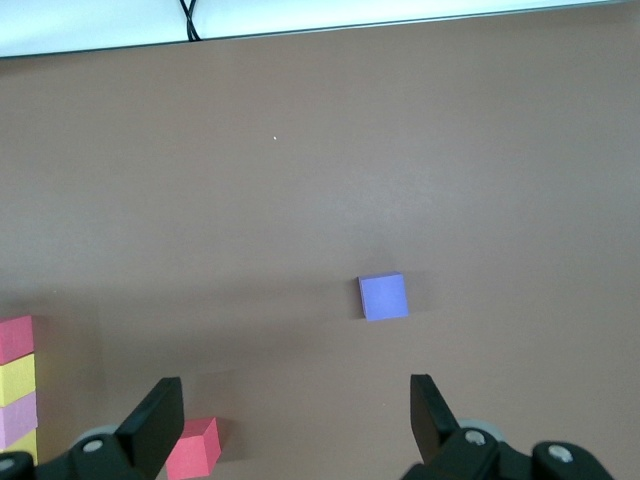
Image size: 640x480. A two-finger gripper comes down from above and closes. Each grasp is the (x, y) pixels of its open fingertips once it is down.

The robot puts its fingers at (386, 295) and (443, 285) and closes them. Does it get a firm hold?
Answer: No

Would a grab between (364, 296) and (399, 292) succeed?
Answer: No

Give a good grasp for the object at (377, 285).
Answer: [[354, 298], [408, 290]]

